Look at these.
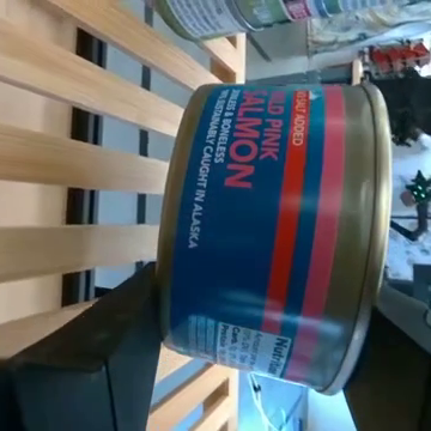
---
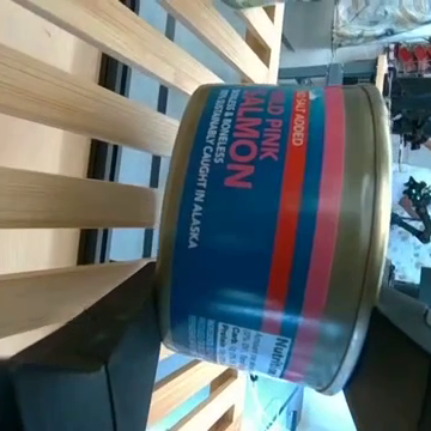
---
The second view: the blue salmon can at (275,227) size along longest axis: 2.7 in
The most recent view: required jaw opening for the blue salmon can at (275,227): 1.9 in
